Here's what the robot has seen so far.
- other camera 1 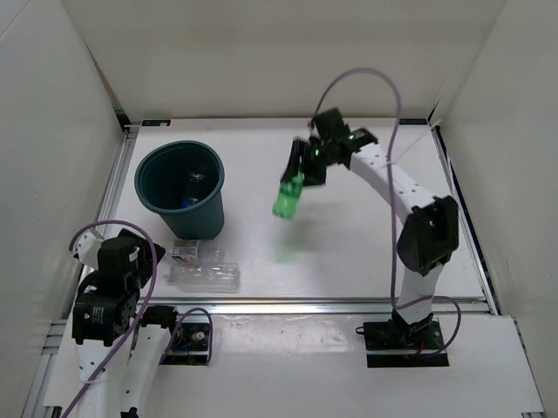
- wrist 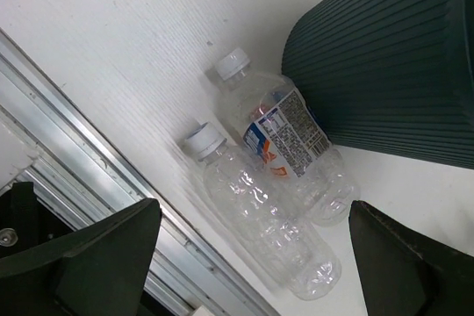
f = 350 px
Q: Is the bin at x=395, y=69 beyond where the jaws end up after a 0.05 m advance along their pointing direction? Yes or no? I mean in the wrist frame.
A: Yes.
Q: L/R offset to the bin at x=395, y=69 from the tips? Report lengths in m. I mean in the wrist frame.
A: I'd say 0.085 m right.
